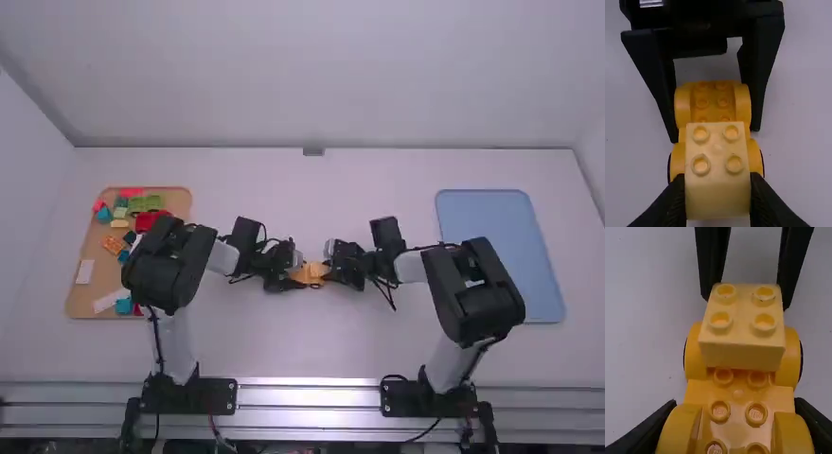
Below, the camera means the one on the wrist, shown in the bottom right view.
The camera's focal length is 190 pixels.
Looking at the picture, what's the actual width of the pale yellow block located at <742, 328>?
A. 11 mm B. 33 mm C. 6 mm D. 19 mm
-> B.
